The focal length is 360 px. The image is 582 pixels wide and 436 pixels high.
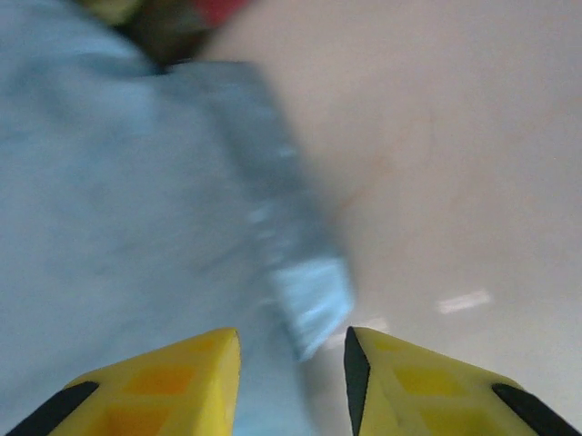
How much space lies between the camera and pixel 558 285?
18.9 cm

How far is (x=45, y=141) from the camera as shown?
0.218 metres

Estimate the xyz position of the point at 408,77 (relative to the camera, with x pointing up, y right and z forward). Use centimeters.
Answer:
(6.9, 5.9, 17.5)

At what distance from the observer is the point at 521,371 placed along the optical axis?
0.206 meters

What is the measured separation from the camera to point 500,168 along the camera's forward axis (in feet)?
0.585

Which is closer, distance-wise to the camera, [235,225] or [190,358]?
[190,358]

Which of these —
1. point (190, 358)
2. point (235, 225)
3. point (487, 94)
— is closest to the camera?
point (190, 358)

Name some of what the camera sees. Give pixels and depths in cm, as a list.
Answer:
- blue sleeve cuff [309, 294]: 21.2 cm
- blue shirt [110, 201]: 22.1 cm

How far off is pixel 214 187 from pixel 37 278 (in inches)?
5.92

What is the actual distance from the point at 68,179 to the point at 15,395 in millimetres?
192

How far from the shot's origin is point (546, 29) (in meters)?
0.160

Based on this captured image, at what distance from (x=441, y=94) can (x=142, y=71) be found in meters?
0.157

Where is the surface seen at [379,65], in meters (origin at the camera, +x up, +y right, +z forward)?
(0.075, 0.045, 0.175)

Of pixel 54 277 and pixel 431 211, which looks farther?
pixel 54 277

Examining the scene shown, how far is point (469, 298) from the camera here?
19.9 centimetres

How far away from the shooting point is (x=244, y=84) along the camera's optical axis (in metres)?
0.189

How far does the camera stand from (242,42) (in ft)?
0.601

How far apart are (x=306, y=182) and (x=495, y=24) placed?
0.378 ft
